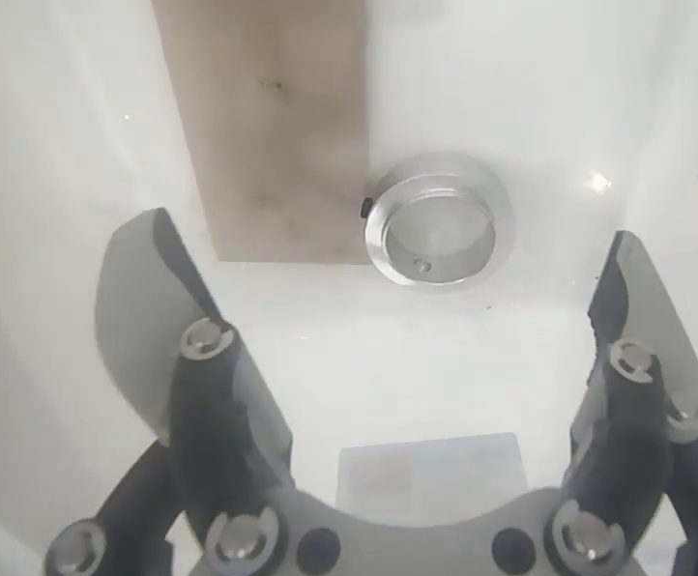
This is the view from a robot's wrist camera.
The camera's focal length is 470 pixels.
The point at (x=651, y=53) and the point at (x=623, y=181): which is further from the camera?
The point at (x=623, y=181).
Find the depth of the brown strip at (x=262, y=40). [millimetres]
126 millimetres.
What distance is the point at (x=356, y=30) from the camera at (millimetres)?
120 millimetres.
Need depth of the point at (x=218, y=506) from the camera. [millimetres]
73 millimetres.
Which lies at the greater depth: the point at (x=637, y=177) or the point at (x=43, y=507)?
The point at (x=43, y=507).
